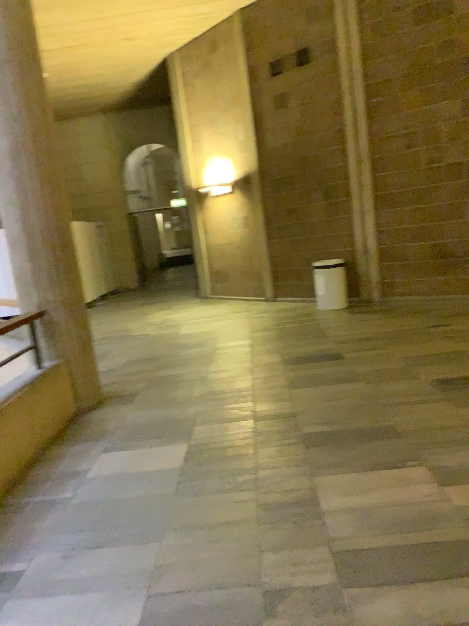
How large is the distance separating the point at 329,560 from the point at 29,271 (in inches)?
124

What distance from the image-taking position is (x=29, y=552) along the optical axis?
2480 millimetres

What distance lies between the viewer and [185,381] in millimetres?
4895

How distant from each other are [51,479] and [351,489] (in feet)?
6.05

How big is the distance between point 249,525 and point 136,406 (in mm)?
2155

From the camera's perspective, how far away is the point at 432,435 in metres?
3.14

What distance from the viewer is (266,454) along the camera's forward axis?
3.18 meters

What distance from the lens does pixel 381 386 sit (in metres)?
4.10

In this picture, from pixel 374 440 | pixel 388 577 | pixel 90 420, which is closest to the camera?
pixel 388 577

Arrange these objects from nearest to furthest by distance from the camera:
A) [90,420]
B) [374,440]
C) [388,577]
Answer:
[388,577] < [374,440] < [90,420]

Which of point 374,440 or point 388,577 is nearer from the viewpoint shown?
point 388,577

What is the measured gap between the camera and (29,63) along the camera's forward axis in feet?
13.6

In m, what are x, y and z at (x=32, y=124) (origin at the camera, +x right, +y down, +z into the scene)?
(-1.58, -1.42, 4.09)

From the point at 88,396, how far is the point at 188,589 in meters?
2.68

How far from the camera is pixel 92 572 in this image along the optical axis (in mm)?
2264

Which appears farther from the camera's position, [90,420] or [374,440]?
[90,420]

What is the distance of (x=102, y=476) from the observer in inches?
125

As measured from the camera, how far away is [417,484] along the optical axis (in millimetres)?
2621

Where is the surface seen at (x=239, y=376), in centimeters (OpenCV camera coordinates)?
(6, 65, 483)

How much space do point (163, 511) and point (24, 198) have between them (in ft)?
8.78

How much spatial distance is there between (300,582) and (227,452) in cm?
130

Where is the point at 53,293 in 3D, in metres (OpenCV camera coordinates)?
(-1.48, -0.10, 4.29)
